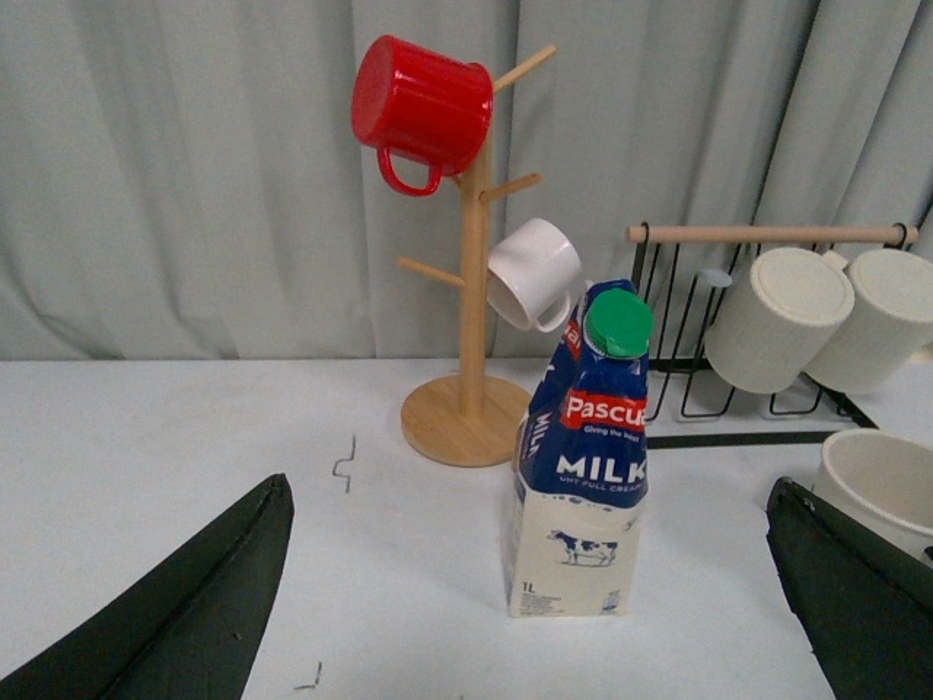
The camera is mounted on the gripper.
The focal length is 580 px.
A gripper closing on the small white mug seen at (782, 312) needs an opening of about 3.0 inches.
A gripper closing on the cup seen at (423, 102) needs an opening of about 3.4 inches.
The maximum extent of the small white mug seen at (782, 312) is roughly 4.9 inches.
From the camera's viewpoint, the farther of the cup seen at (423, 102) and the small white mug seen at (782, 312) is the small white mug.
